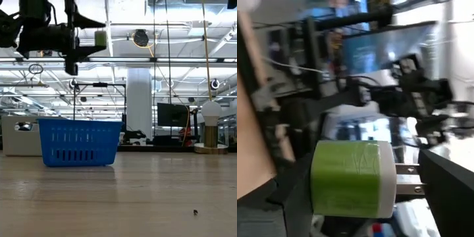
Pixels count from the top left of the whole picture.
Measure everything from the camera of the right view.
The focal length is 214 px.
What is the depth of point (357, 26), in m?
1.035
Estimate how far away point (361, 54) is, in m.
1.160
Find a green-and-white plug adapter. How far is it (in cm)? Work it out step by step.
Position in the image: (352, 177)
Edges: (367, 141), (367, 217)
Size in the image = 217 - 141 = 76 px
True size ≈ 3.2 cm
Distance = focal length × true size / size in the image = 214 × 3.2 / 76 = 9.0 cm
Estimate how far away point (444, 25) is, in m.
4.097
